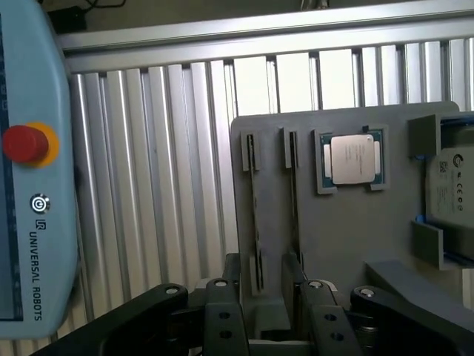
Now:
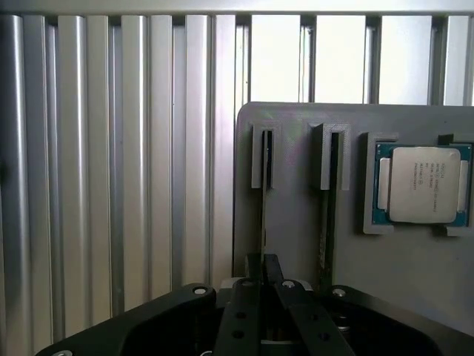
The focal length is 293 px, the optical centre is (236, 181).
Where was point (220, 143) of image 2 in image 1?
[221, 144]
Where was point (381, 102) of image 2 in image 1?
[324, 108]
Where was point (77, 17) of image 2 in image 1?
[119, 71]
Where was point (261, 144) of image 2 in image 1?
[246, 143]
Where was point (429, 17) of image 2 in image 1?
[350, 49]
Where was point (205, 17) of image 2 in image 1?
[203, 63]
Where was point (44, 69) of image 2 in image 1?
[100, 107]
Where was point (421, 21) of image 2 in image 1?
[345, 52]
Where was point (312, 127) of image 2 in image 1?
[279, 128]
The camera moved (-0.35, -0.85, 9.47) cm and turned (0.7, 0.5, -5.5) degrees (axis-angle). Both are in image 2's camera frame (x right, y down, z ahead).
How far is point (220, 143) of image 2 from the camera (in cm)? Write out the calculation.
Same point in image 1: (221, 144)
Lens distortion: small
Corrected for the turn = (221, 144) rotated by (-0.7, -0.5, 5.5) degrees = (222, 146)
Disparity in y = 146 - 143 = 3 px, too small to triangulate
Depth ≈ 18.3 cm
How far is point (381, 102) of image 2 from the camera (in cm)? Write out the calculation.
Same point in image 1: (324, 108)
Lens distortion: small
Corrected for the turn = (324, 108) rotated by (-0.7, -0.5, 5.5) degrees = (327, 121)
Disparity in x = 327 - 381 = -54 px
Pixels from centre = 327 - 236 = 91 px
Depth = (focal length · move right - pixels from centre · move ahead) / disparity = (293 · (-0.35) - 91 · 9.47) / (-54) = (-102.55 - 861.77) / (-54) = -964.32 / (-54) = 17.9 cm
